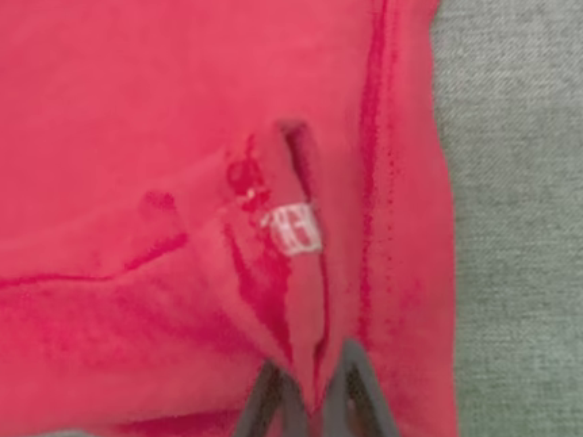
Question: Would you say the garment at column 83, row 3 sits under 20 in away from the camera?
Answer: Yes

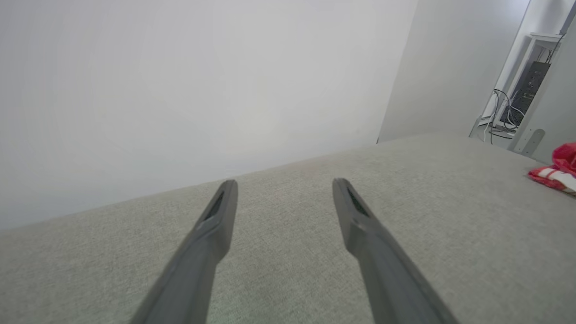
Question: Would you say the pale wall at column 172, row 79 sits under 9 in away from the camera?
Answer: No

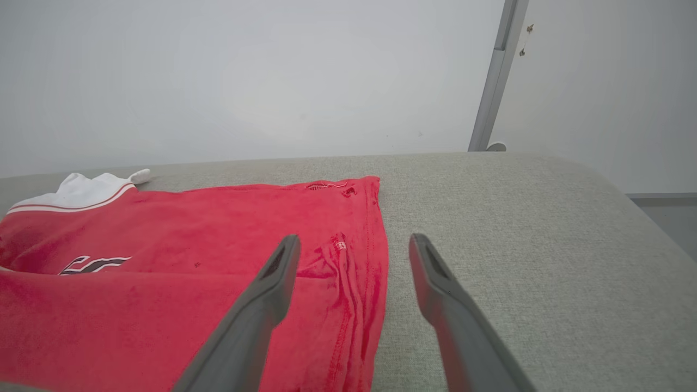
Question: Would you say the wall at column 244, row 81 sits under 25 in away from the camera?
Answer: Yes

